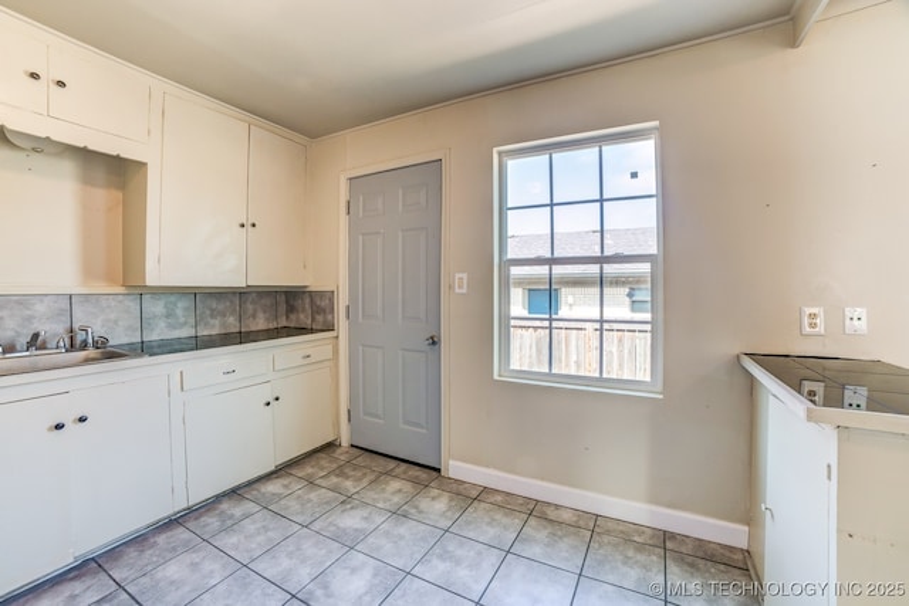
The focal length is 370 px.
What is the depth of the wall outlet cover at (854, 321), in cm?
154.7
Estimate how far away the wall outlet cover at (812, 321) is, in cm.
161.1
